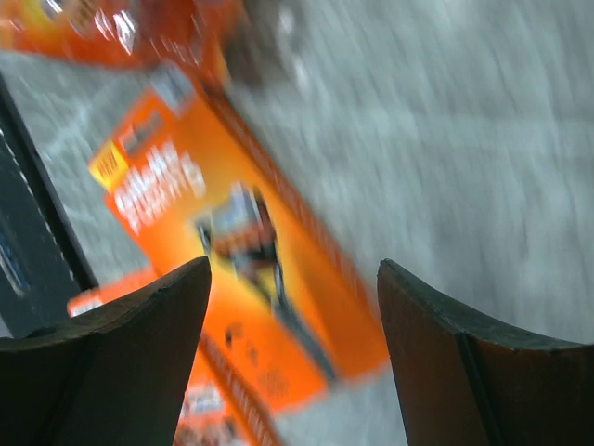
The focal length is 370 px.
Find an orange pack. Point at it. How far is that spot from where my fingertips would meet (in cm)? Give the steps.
Where the fingertips would meet: pixel (291, 266), depth ≈ 14.9 cm
Orange pack: pixel (195, 188), depth ≈ 20.4 cm
Ahead = object depth - fingertip depth = 20.4 - 14.9 = 5.5 cm
Right of the fingertips ≈ -5.6 cm
Down from the fingertips ≈ -3.7 cm
Total distance = √(ahead² + right² + down²) = √(5.5² + (-5.6)² + (-3.7)²) = 8.7 cm
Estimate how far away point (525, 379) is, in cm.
4.9
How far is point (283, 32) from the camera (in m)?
0.186
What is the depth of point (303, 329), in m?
0.208
